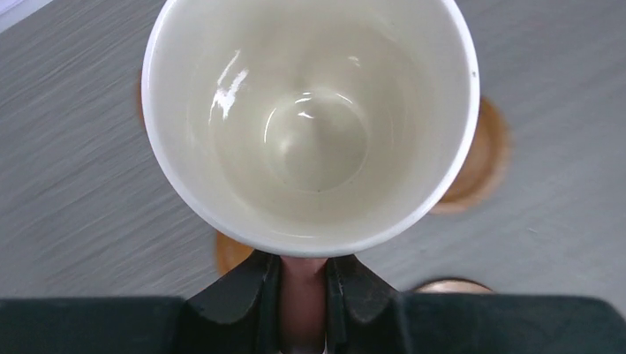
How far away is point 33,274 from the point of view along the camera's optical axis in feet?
1.21

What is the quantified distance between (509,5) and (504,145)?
0.387ft

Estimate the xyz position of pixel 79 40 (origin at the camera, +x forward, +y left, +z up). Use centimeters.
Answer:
(37.4, 22.9, 13.4)

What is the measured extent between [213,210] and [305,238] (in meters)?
0.02

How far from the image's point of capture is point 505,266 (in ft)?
1.04

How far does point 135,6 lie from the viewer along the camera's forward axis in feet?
1.21

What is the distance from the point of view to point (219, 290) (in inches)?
3.31

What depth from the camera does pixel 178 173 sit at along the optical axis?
8.8 centimetres

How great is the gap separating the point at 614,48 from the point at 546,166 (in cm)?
10.9

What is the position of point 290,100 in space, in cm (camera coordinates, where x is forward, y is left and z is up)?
(14.4, 0.8, 2.9)

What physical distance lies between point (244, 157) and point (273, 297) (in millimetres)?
54

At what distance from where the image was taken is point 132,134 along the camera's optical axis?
1.188ft

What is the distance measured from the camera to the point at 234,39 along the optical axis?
0.367 ft

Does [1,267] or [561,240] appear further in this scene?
[1,267]

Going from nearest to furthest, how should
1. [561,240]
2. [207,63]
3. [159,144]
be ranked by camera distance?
[159,144] → [207,63] → [561,240]

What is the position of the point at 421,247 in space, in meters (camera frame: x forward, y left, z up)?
(0.326, -0.093, -0.061)

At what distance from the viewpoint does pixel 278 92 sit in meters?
0.14

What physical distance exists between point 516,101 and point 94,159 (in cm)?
38.7

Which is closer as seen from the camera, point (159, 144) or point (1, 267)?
point (159, 144)

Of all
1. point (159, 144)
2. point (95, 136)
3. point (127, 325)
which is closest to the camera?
point (127, 325)

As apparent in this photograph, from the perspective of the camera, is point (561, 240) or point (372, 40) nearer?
point (372, 40)

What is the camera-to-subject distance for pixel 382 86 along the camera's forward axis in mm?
125

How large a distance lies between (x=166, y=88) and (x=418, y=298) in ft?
0.28
